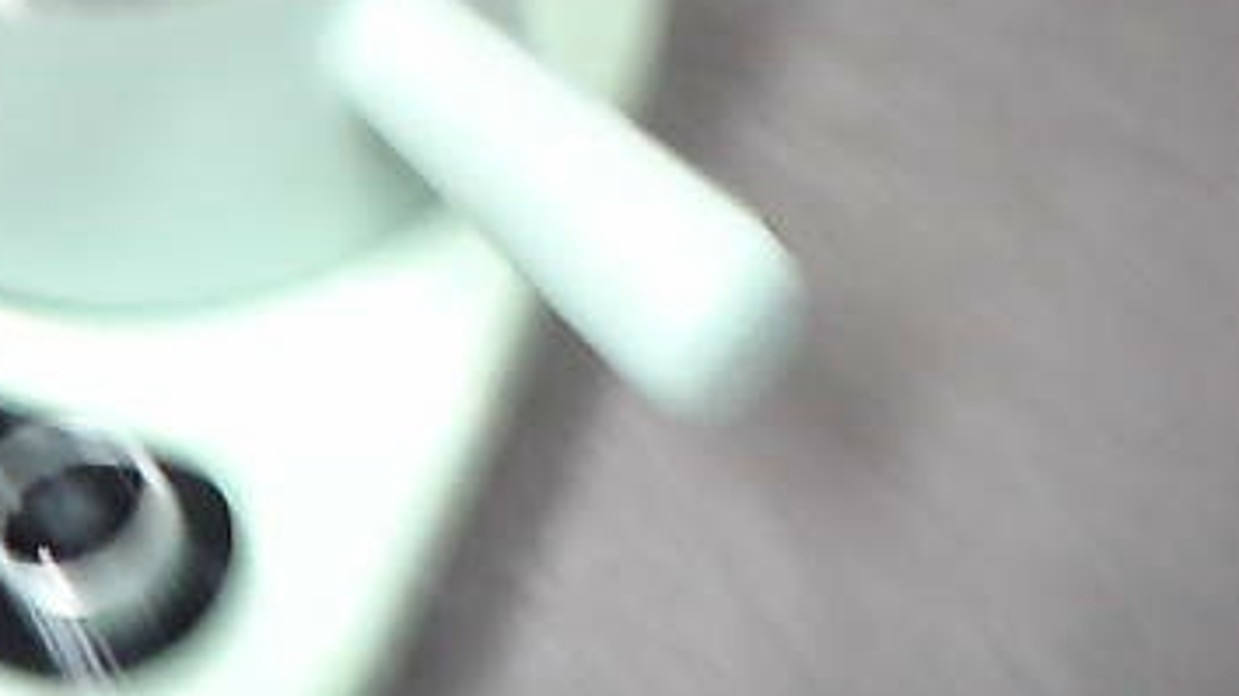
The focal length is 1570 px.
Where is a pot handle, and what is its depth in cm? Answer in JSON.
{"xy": [656, 267], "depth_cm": 23.7}
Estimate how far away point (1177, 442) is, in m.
0.366
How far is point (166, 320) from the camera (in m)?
0.314
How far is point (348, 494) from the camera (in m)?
0.295
